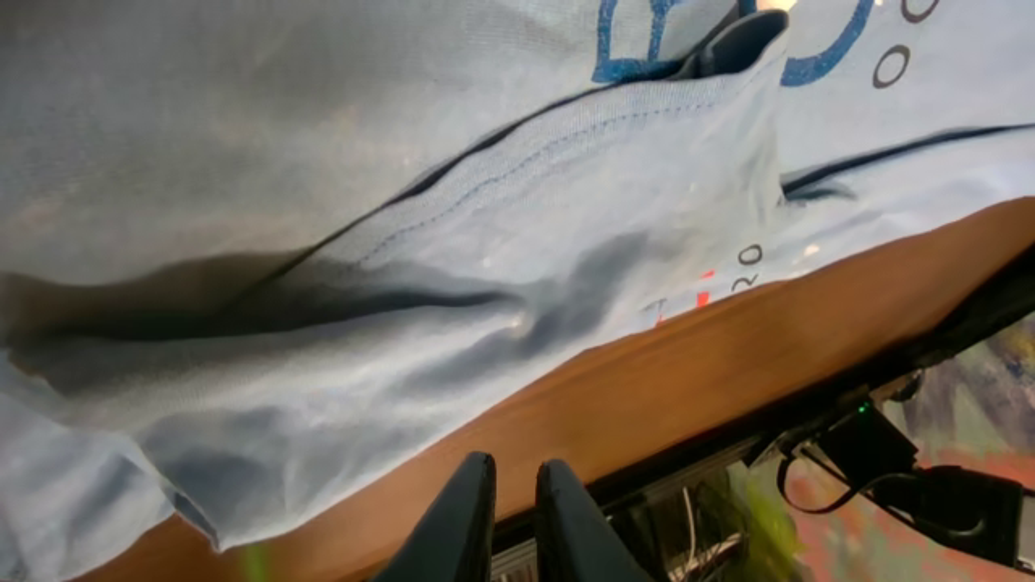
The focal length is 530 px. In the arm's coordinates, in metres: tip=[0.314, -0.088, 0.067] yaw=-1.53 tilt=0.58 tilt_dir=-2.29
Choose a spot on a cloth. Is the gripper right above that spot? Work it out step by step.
Cloth: at (367, 160)
Spot straight below the gripper: (396, 226)
Offset right in the image ≈ -0.003 m
Offset up in the image ≈ 0.020 m
Image right, in the arm's axes = (cos(yaw), sin(yaw)) = (cos(-1.53), sin(-1.53)) = (0.041, -0.999)
Image up, in the arm's axes = (-sin(yaw), cos(yaw)) = (0.999, 0.041)
Move = offset right × image right + offset up × image up = -0.003 × (0.041, -0.999) + 0.020 × (0.999, 0.041) = (0.020, 0.004) m
Goal = tip + move = (0.314, -0.088) + (0.020, 0.004) = (0.334, -0.084) m
Distance to move = √(0.020² + 0.004²) = 0.02040 m
Lined up (within 0.02 m)? 0.02040 ≥ 0.02, so no
